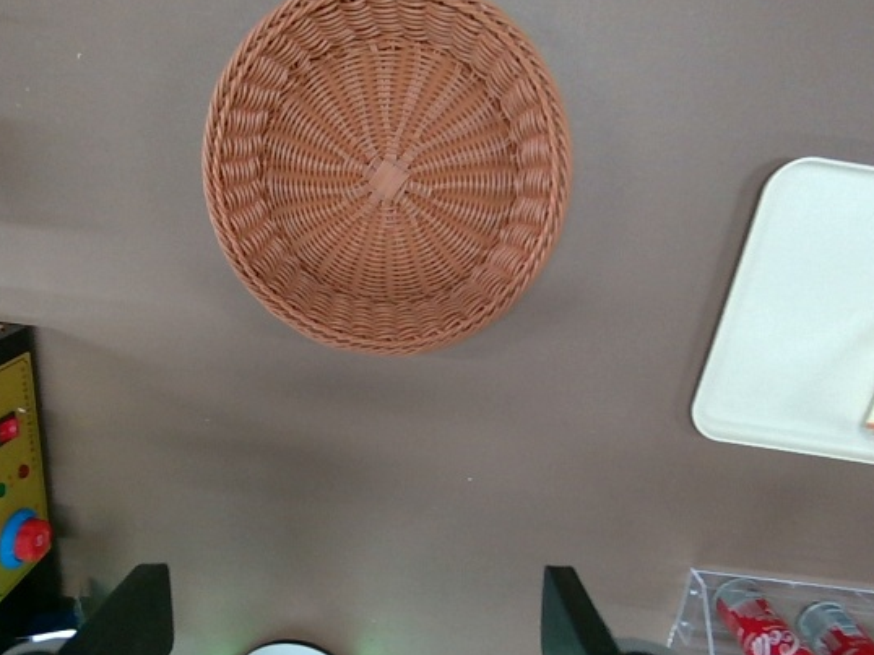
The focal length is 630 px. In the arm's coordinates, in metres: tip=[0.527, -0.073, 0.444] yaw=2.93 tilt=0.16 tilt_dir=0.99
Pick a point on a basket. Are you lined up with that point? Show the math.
Basket: pixel (389, 145)
Spot straight below the gripper: (419, 282)
Gap right in the image ≈ -0.025 m
Gap up in the image ≈ 0.117 m
Image right, in the arm's axes = (cos(yaw), sin(yaw)) = (cos(2.93), sin(2.93)) = (-0.978, 0.210)
Image up, in the arm's axes = (-sin(yaw), cos(yaw)) = (-0.210, -0.978)
Move = gap right · image right + gap up · image up = -0.025 · (-0.978, 0.210) + 0.117 · (-0.210, -0.978) = (0.000, -0.120) m
Goal = tip + move = (0.527, -0.073) + (0.000, -0.120) = (0.527, -0.193) m
Distance to move = √(0.000² + (-0.120)²) = 0.120 m
Lined up (within 0.02 m)? 0.120 ≥ 0.02, so no
